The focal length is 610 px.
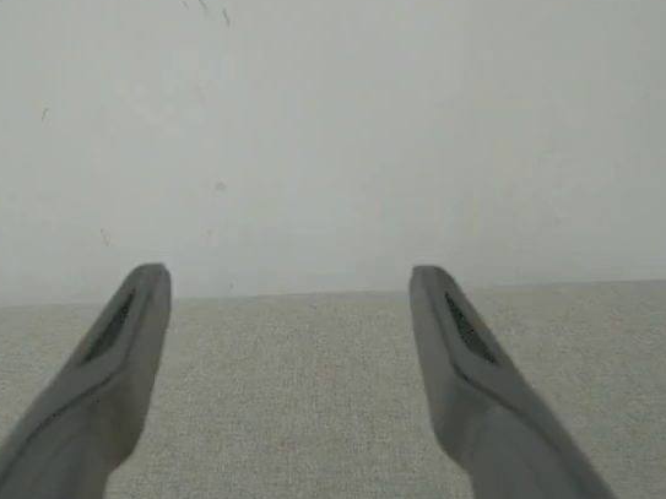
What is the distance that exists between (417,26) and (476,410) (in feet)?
1.54

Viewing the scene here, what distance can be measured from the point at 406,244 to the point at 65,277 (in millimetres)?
347

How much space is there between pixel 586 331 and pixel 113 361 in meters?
0.36

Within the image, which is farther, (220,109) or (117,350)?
(220,109)

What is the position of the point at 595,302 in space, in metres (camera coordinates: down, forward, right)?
(0.036, 0.426, 0.180)

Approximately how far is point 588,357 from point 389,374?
0.392 ft

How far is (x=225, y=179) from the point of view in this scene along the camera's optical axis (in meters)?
0.56

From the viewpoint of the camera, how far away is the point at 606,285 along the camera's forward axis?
1.488 feet

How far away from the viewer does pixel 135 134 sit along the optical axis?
542mm

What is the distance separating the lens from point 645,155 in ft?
1.78

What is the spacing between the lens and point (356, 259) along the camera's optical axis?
59.1 centimetres

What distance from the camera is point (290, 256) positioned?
0.59 m

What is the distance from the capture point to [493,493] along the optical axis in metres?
0.08

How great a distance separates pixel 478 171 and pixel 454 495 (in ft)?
1.14

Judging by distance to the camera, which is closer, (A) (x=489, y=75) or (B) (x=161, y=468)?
(B) (x=161, y=468)

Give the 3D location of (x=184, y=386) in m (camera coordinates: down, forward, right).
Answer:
(0.078, 0.338, -0.084)

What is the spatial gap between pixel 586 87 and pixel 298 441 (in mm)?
397

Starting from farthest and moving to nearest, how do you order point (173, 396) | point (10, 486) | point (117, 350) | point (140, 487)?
point (173, 396) > point (140, 487) > point (117, 350) > point (10, 486)

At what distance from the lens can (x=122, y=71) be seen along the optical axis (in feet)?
1.70

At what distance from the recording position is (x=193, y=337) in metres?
0.40

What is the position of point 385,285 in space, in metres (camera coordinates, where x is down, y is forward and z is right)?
(0.035, 0.602, 0.052)

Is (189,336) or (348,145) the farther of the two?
(348,145)

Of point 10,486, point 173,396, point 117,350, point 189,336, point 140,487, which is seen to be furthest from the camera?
point 189,336
